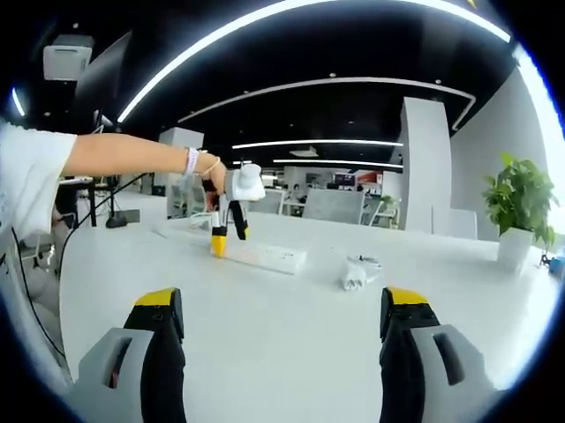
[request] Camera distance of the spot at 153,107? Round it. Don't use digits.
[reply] Three hundred thirteen centimetres
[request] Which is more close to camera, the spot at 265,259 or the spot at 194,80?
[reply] The spot at 265,259
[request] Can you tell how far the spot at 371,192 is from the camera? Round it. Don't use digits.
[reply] Four hundred thirty-one centimetres
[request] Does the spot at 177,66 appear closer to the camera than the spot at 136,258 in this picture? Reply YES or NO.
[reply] NO
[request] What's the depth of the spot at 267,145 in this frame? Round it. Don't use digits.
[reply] Four hundred ninety-eight centimetres
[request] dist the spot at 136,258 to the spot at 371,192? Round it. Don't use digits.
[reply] Four hundred eighty centimetres
